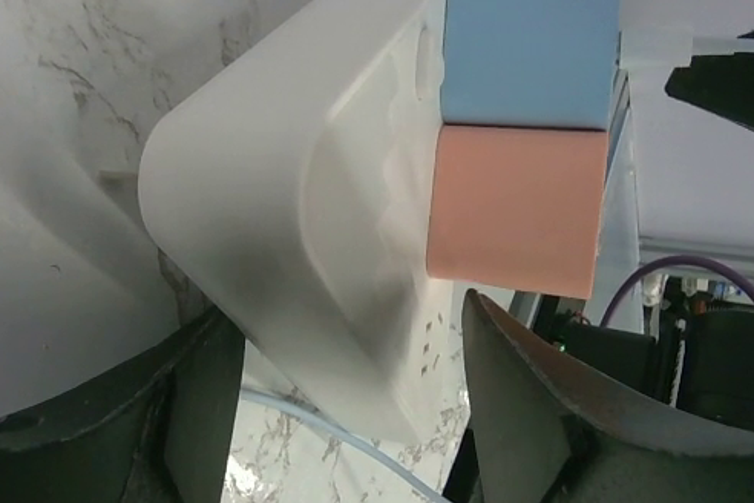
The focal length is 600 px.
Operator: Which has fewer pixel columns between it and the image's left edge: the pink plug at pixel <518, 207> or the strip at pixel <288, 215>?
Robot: The strip
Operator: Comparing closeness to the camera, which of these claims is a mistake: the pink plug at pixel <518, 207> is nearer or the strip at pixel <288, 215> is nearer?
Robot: The pink plug is nearer
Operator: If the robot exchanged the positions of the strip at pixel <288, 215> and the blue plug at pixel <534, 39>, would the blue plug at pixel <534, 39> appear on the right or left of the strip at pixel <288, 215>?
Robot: Left
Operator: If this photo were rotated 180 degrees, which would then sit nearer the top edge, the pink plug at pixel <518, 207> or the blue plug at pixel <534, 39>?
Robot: The pink plug
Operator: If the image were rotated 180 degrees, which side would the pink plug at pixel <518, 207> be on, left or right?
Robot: Left
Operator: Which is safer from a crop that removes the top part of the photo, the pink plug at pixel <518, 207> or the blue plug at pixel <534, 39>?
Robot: The pink plug
